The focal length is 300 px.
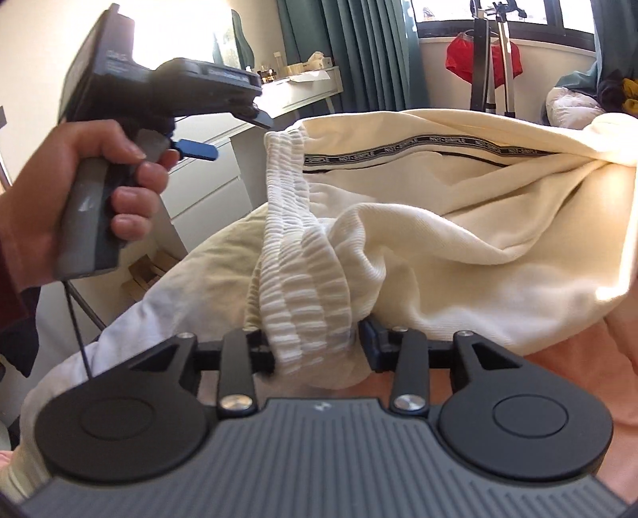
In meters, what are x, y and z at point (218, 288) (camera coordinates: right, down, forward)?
(-0.099, 0.037, 0.260)

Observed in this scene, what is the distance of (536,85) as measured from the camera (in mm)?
1003

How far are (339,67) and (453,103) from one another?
708mm

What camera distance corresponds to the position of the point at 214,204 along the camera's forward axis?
3.758 feet

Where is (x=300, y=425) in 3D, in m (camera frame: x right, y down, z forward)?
(-0.005, 0.035, 0.051)

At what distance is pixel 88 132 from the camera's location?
123 millimetres

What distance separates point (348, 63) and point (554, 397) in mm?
1873

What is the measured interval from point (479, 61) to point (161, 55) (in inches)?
53.76

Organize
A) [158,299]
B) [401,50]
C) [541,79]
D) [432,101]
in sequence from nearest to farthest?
[158,299], [541,79], [401,50], [432,101]

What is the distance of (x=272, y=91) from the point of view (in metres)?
1.214

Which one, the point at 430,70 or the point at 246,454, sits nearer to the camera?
the point at 246,454

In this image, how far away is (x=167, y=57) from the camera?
3.533 ft

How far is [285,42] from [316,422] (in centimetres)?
210.6

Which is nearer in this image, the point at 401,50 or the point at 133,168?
the point at 133,168

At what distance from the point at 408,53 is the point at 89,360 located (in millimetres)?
1676

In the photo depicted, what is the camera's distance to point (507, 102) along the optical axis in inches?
38.06

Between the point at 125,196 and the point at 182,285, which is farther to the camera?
the point at 182,285

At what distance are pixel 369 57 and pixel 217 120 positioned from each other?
0.976 meters

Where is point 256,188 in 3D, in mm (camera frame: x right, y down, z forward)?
(-429, -380, 1808)

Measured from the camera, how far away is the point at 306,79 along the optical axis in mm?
1299

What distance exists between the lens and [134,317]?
23.7 centimetres

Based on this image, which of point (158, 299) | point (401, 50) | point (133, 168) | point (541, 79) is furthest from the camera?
point (401, 50)

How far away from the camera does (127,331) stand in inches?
8.64
